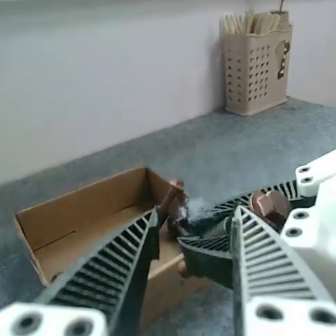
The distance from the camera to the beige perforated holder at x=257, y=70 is 0.714m.
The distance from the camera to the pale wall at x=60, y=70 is 0.569m.
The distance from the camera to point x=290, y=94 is 0.894m.
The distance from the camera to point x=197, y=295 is 0.334m.
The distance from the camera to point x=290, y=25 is 0.715m.
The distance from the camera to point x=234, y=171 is 0.542m.
